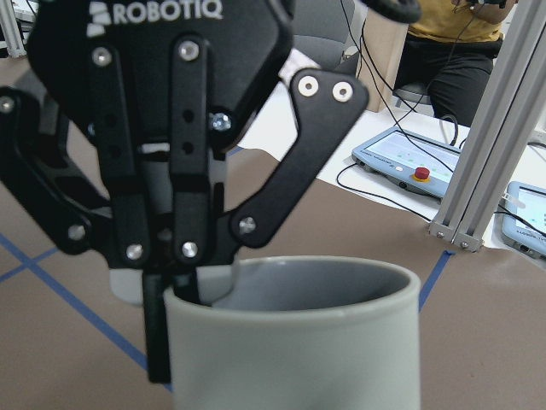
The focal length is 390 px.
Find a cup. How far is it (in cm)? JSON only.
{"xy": [310, 332], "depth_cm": 9.5}
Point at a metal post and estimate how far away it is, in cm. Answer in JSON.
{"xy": [8, 23], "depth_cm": 101.5}
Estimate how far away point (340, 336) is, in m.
0.097
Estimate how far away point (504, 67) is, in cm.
41.8
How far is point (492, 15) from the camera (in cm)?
135.7
